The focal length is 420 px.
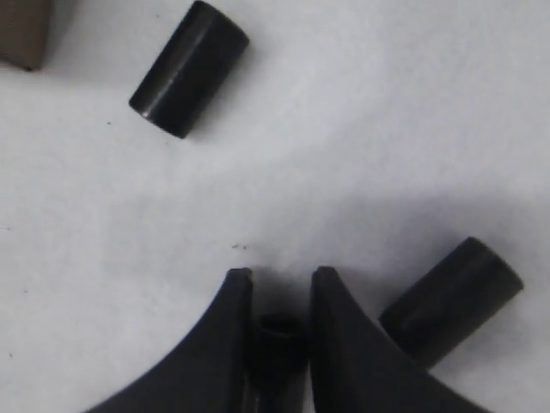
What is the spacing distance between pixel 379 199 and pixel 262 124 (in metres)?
0.042

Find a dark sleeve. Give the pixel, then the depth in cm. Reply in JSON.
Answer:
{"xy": [279, 337], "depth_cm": 10.9}

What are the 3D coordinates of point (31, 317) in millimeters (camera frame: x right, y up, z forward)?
(-77, -40, 132)

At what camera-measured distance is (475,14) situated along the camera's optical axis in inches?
4.82

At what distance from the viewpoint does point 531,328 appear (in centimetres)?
12.4

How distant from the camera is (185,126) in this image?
116 millimetres

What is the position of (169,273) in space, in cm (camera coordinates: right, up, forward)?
(-3.4, -2.6, 12.9)

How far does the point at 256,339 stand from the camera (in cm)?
10.8

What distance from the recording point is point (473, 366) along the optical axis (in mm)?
125

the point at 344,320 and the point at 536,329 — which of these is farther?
the point at 536,329

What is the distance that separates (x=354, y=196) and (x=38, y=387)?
0.378 ft

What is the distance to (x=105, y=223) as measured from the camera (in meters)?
0.130

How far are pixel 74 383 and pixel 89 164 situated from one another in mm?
68

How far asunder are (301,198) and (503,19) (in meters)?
0.078

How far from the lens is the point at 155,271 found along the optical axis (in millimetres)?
129

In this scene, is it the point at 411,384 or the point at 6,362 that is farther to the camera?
the point at 6,362

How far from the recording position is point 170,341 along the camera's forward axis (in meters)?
0.130

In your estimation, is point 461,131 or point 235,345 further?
point 461,131
